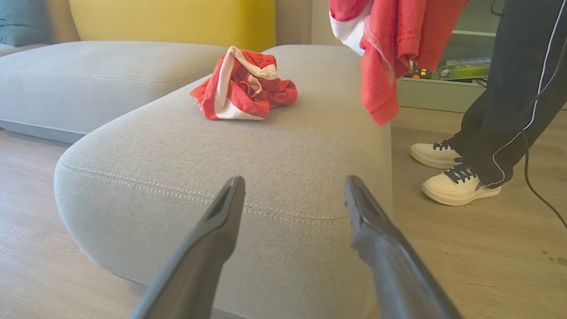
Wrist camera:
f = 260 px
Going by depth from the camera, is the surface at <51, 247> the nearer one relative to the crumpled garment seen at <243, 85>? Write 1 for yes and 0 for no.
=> 0
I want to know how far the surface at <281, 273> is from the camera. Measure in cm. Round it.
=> 33 centimetres
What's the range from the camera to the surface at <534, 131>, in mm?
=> 584 millimetres
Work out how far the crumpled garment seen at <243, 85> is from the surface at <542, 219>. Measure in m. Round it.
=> 0.97 metres
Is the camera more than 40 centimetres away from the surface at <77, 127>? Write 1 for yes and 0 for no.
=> 1
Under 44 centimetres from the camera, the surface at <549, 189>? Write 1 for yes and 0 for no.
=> 0
